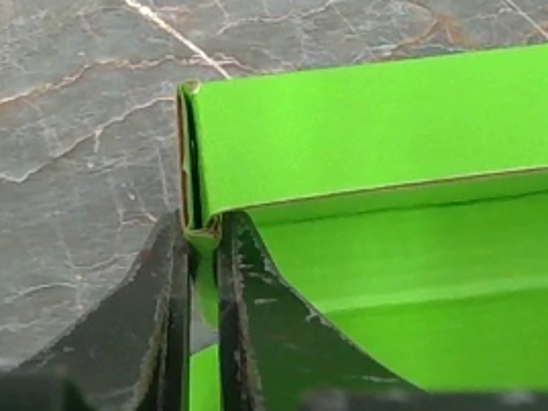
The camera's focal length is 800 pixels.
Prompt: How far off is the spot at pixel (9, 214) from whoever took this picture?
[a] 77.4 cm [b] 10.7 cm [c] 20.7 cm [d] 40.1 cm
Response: [c]

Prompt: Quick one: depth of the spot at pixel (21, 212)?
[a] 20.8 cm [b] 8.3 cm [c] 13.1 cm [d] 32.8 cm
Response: [a]

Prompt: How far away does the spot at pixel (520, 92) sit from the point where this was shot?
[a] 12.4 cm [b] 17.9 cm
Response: [a]

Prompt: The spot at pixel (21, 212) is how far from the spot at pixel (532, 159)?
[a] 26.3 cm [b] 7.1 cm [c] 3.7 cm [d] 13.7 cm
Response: [d]

